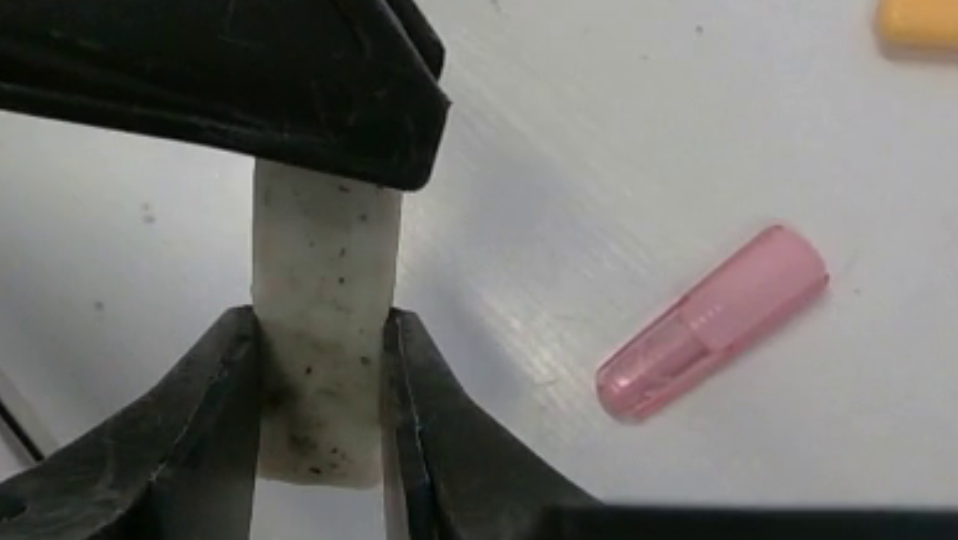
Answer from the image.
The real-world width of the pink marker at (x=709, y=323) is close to 2.6 centimetres.
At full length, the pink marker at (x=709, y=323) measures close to 8.5 centimetres.
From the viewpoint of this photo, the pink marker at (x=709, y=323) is 31.9 centimetres away.
